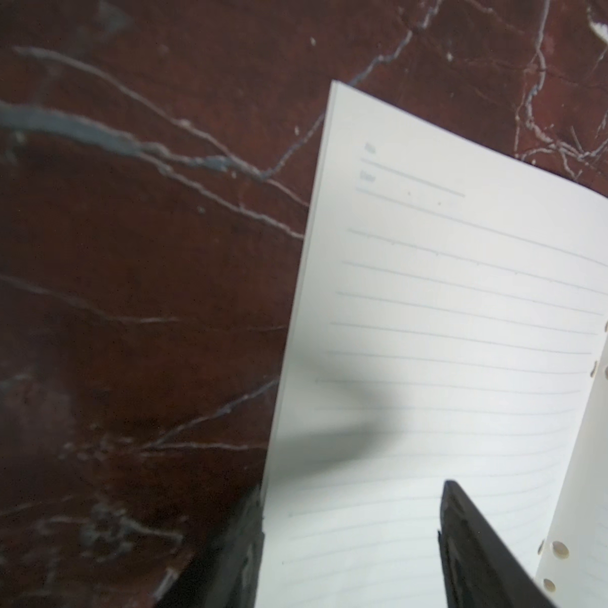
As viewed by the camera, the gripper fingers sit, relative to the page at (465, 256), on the left.
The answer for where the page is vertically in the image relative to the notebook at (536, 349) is up.
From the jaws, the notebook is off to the right as seen in the photo.
